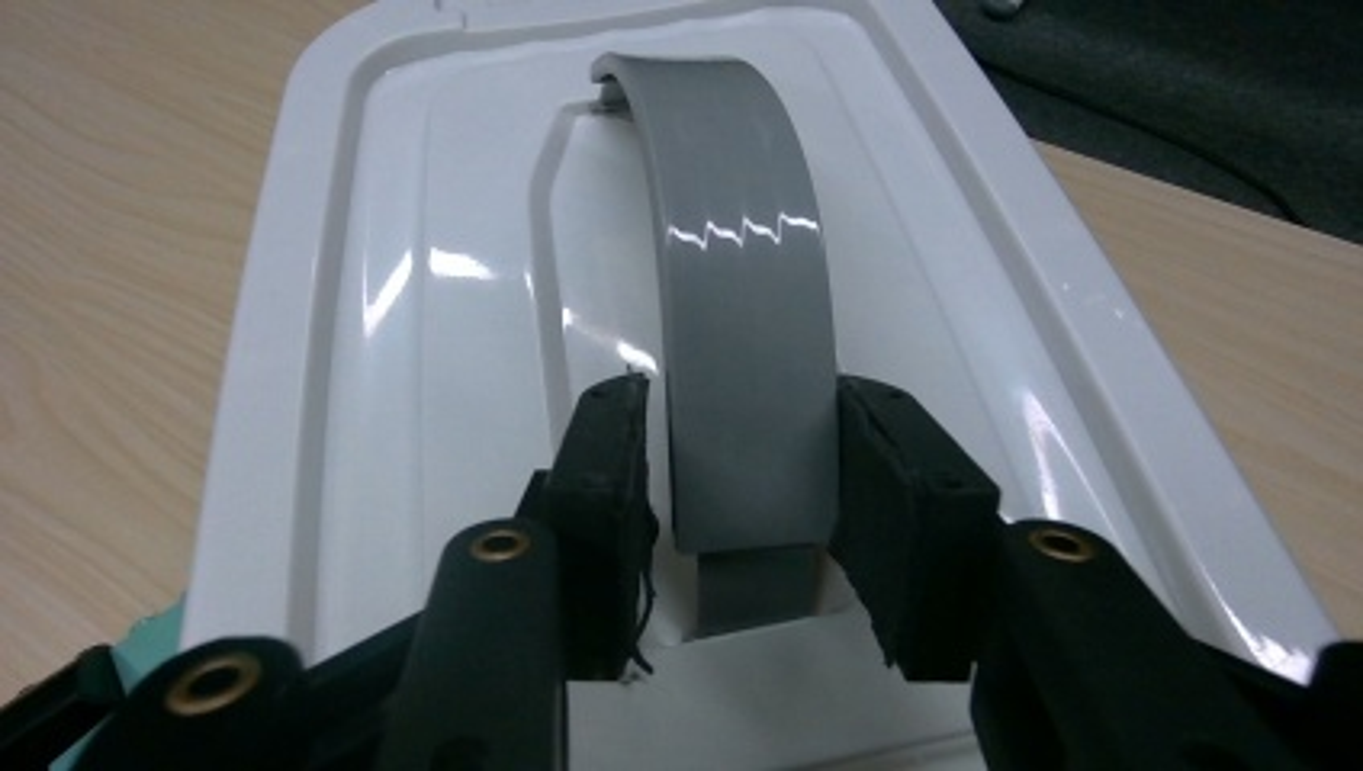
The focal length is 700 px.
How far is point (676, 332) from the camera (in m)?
0.102
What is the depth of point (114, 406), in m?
0.281
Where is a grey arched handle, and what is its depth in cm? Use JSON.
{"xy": [734, 502], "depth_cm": 10.0}
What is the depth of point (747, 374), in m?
0.101
